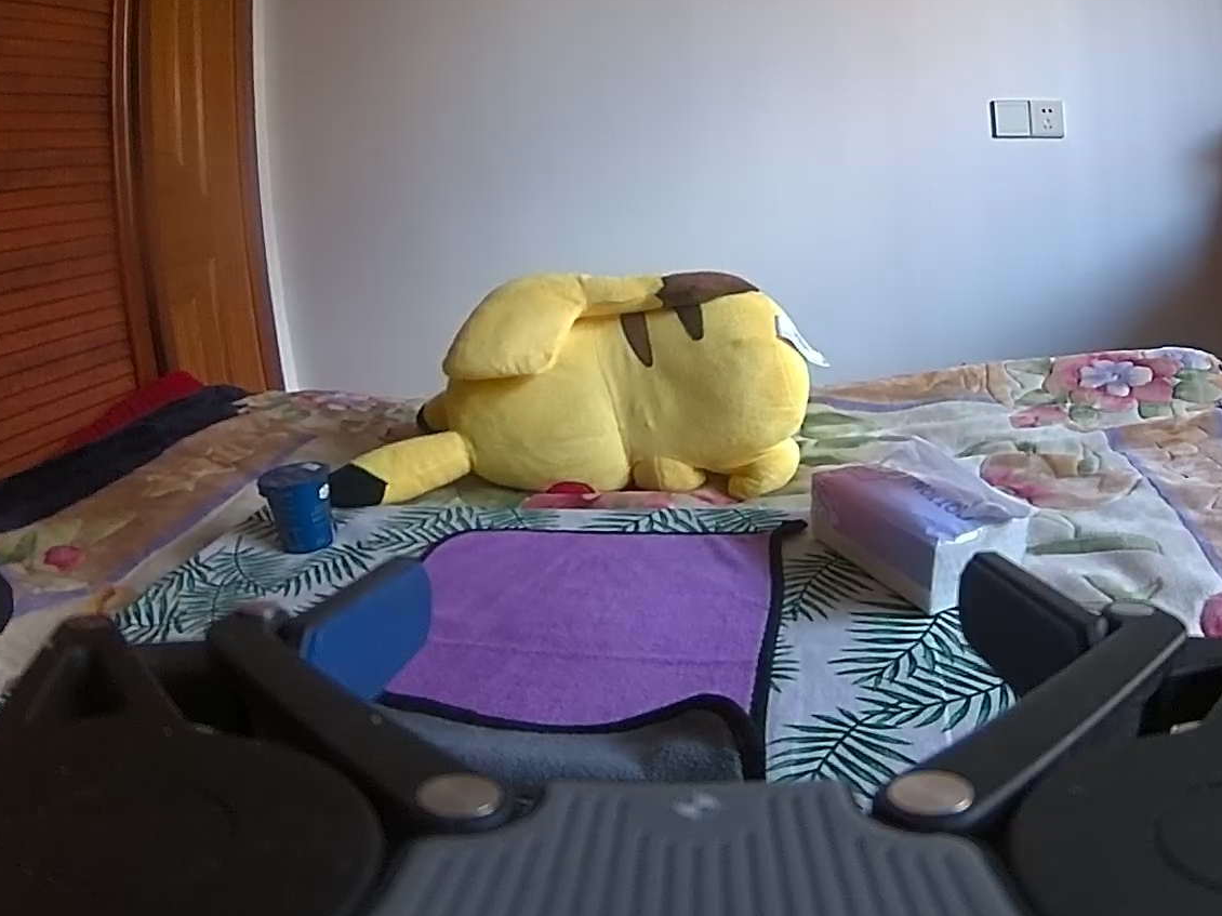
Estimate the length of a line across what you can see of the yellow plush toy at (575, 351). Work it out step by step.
Real size ≈ 21.7 cm
Edge pixels: (574, 275), (579, 482)
Size in the image = √((579 − 574)² + (482 − 275)²) = 207 px
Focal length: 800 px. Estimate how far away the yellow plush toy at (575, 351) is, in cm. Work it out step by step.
Depth = focal length × real size / size in the image = 800 × 21.7 / 207 = 83.9 cm
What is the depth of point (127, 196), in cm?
90.5
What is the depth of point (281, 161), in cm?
193.4
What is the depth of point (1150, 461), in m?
0.760
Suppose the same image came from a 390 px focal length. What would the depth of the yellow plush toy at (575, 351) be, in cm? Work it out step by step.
Depth = focal length × real size / size in the image = 390 × 21.7 / 207 = 40.9 cm
